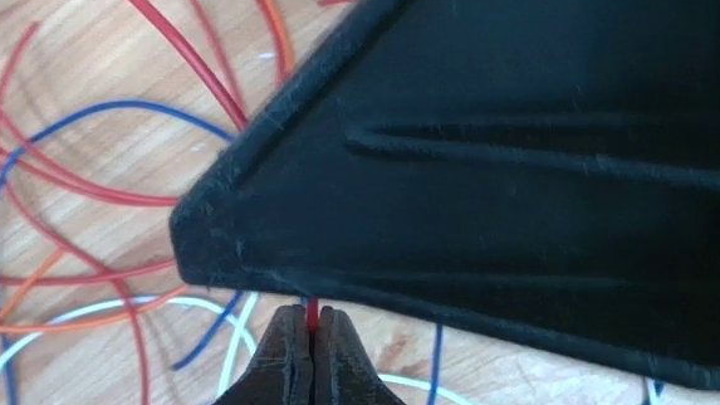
[request] What distance is pixel (458, 112) from the camera at?
a. 0.06 meters
b. 0.10 meters
[reply] b
[request] Estimate how far from the lens pixel (126, 327) is.
a. 0.55 meters
b. 0.23 meters
c. 0.35 meters
[reply] b
[request] Which is nearer in depth, pixel (675, 176) or pixel (259, 205)?
a. pixel (675, 176)
b. pixel (259, 205)
[reply] a
[request] If I drew a straight line from pixel (148, 297) to pixel (126, 327), how long would it be? Round it.
[reply] 0.01 meters
